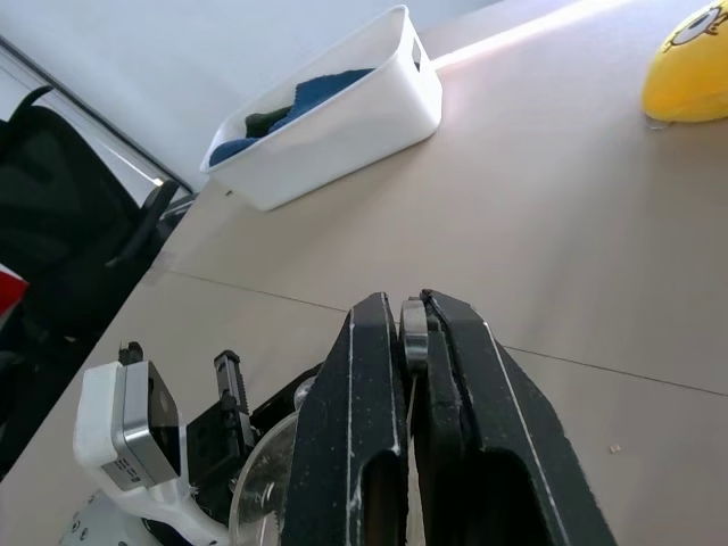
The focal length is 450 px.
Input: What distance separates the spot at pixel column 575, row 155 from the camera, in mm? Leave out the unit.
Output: 309
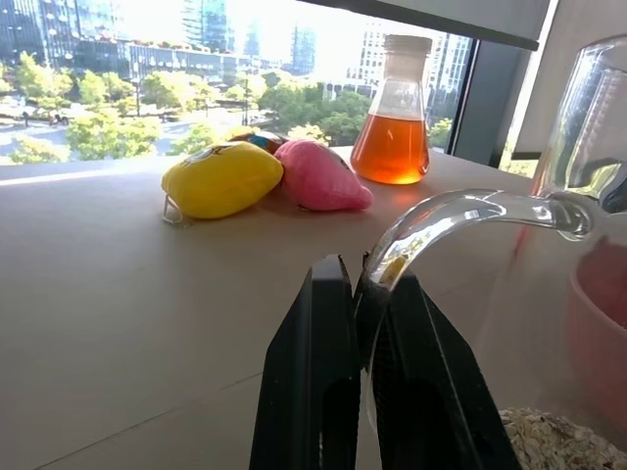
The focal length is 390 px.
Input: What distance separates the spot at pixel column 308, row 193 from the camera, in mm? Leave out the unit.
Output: 345
